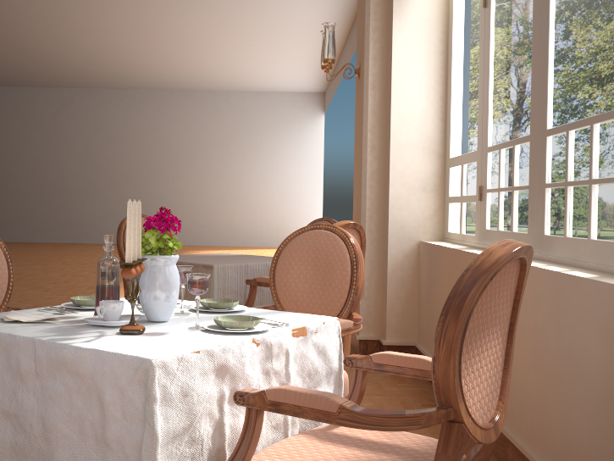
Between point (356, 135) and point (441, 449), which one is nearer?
point (441, 449)

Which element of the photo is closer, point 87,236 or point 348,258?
point 348,258

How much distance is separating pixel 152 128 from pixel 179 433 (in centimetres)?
1821

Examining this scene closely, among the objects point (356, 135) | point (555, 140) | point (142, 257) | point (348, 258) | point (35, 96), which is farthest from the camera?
point (35, 96)

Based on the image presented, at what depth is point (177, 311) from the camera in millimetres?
2182

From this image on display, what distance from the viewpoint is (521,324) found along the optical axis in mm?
2794

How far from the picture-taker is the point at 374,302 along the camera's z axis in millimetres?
4970

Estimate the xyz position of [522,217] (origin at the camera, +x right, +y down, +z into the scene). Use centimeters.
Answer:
(93, -6, 329)

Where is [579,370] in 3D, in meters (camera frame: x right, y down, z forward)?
(0.80, 0.41, 2.26)

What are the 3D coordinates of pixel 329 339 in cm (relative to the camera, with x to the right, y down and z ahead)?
(6, 30, 209)

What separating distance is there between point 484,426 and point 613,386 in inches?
27.3

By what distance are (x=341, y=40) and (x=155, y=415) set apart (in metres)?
12.4

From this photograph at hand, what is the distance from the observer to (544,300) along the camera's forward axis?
256 centimetres

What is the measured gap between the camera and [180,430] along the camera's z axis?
5.14 ft

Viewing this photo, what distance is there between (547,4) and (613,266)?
3.85 feet

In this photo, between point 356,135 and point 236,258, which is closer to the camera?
point 236,258

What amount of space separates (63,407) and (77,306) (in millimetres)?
614

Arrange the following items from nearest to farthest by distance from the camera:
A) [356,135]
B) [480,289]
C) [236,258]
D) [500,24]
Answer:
[480,289]
[500,24]
[236,258]
[356,135]

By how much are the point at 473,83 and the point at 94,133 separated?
16.3 m

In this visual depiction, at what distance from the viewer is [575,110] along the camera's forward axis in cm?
273

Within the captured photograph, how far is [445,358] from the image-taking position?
55.0 inches

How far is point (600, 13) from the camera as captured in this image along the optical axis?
2.53 m

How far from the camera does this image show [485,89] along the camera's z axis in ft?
12.7
